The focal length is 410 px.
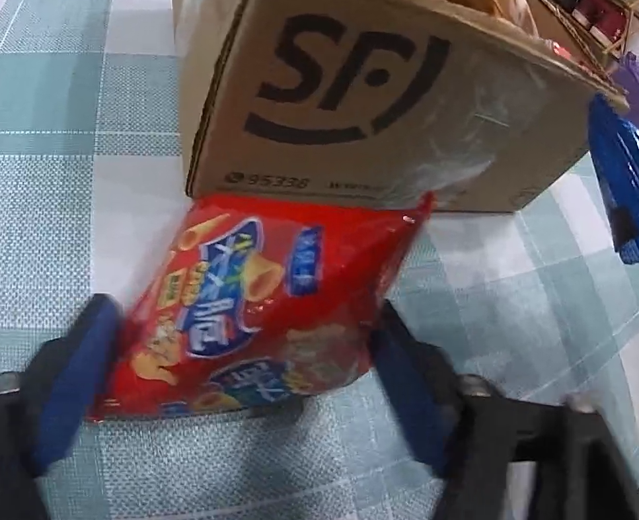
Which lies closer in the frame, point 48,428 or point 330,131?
point 48,428

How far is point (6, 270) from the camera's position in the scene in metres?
0.11

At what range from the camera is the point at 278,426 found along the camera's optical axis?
0.413 feet

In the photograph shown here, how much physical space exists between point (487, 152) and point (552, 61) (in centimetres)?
5.1

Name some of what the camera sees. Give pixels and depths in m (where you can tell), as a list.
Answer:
- red snack bag (253, 303): 0.090 m
- Oreo packet (633, 190)
- SF cardboard box (352, 98): 0.113 m

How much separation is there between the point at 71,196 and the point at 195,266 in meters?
0.07

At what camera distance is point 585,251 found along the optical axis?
10.25 inches

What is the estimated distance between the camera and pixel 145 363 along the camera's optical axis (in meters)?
0.09

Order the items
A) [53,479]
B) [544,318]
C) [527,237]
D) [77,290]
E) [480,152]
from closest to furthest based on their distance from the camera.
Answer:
[53,479], [77,290], [480,152], [544,318], [527,237]

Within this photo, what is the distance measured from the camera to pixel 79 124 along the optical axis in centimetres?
14.4

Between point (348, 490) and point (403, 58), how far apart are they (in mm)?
137

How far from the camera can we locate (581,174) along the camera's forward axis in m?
0.32

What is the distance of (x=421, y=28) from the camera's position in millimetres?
94

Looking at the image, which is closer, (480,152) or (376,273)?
(376,273)

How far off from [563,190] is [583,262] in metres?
0.07

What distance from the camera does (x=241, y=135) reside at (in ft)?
0.39

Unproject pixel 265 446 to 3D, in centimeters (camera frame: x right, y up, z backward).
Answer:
(-1.5, -6.1, -12.1)

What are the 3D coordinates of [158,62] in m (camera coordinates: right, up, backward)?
(-0.081, 0.101, -0.180)
